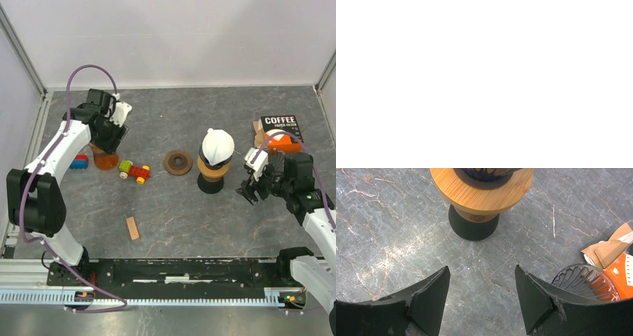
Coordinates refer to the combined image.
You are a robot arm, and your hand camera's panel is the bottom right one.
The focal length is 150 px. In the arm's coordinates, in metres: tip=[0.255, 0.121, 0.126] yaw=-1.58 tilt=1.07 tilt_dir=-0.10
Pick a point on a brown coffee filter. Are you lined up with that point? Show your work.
Brown coffee filter: at (605, 252)
Where the gripper would land if it went straight down: (472, 273)
Error right in the image ≈ 0.241 m
Error up in the image ≈ 0.037 m
Image right, in the arm's axes = (cos(yaw), sin(yaw)) = (cos(-1.58), sin(-1.58)) = (-0.009, -1.000)
Image up, in the arm's axes = (-sin(yaw), cos(yaw)) = (1.000, -0.009)
Move = error right · image right + error up · image up = 0.241 · (-0.009, -1.000) + 0.037 · (1.000, -0.009) = (0.035, -0.241) m
New position = tip + move = (0.255, 0.121) + (0.035, -0.241) = (0.290, -0.120) m
Length of the move = √(0.035² + (-0.241)²) = 0.244 m
Lined up (within 0.02 m)? 0.244 ≥ 0.02, so no
